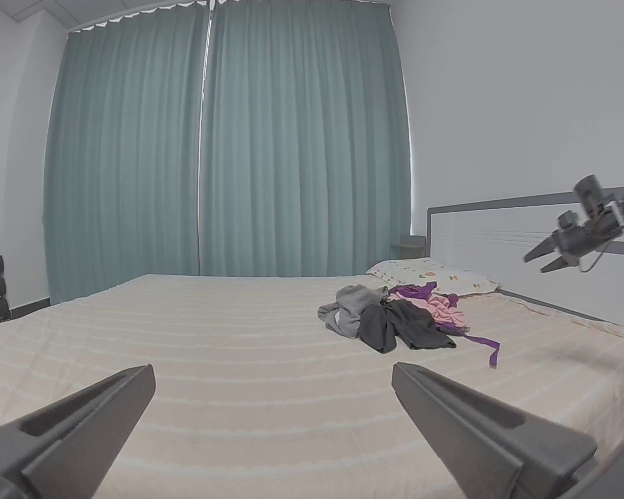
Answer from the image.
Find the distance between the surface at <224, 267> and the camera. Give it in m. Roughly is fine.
Depth: 1.91 m.
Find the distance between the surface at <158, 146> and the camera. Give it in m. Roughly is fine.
Depth: 1.76 m.
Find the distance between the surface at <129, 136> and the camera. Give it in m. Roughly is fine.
Depth: 1.71 m.
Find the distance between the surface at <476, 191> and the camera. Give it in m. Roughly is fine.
Depth: 1.32 m.
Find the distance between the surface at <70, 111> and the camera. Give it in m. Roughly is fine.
Depth: 1.59 m.
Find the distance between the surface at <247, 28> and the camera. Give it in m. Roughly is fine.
Depth: 1.77 m.
